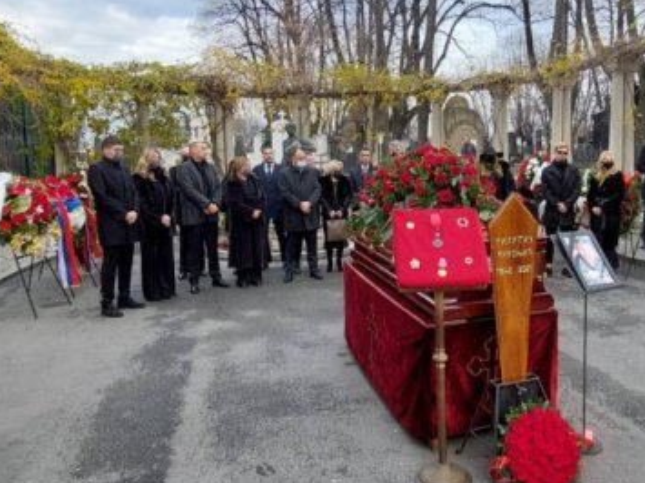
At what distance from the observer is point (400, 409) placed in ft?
11.6

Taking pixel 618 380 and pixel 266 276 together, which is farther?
pixel 266 276

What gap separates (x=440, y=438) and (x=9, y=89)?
1184 cm

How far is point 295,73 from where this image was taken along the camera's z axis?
1444 centimetres

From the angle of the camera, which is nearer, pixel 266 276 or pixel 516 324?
pixel 516 324

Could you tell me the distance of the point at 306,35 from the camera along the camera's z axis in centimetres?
2572

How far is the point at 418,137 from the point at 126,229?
14521 millimetres

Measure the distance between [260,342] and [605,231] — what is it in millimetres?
4750

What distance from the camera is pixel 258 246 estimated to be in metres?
8.11

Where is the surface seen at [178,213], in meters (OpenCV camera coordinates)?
(-1.78, -0.36, 7.91)

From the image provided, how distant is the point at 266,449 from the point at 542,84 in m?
11.9

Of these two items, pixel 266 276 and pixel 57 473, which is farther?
pixel 266 276

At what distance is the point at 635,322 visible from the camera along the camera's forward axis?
5.57 m

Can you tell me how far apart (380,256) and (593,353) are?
2027mm

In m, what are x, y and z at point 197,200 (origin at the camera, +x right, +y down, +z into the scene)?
(-1.55, -0.52, 7.83)

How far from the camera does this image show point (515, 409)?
9.95ft

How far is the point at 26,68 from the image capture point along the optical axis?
38.2 ft

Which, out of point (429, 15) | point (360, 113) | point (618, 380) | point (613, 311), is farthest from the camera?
point (429, 15)

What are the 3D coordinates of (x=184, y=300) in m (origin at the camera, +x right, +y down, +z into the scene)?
(-1.61, 0.69, 7.48)

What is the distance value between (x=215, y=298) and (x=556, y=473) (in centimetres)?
536

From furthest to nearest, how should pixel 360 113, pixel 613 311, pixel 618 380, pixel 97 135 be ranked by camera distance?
pixel 360 113 > pixel 97 135 > pixel 613 311 > pixel 618 380

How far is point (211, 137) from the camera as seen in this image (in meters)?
14.2

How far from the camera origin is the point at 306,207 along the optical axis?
8117 mm
